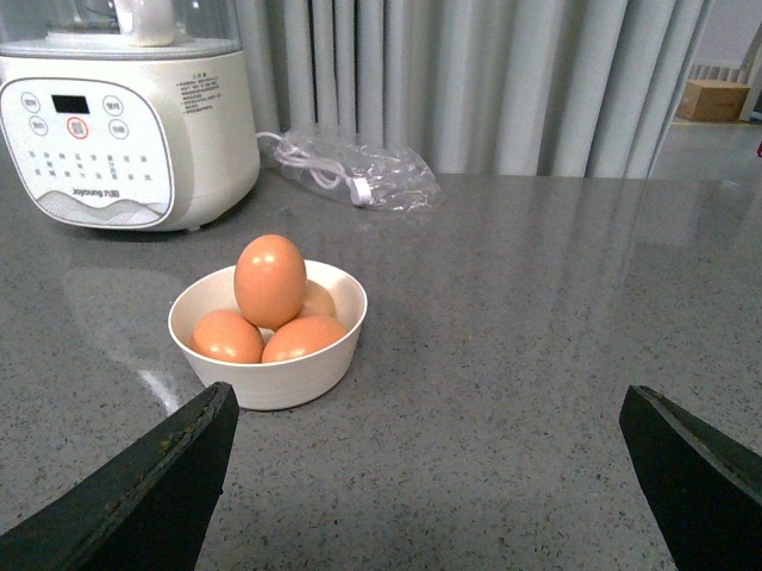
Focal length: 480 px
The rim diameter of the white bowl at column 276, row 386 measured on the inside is 11.2 centimeters.
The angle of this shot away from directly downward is 60°.
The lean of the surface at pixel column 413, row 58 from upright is 1°.
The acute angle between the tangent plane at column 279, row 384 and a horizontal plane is 74°.
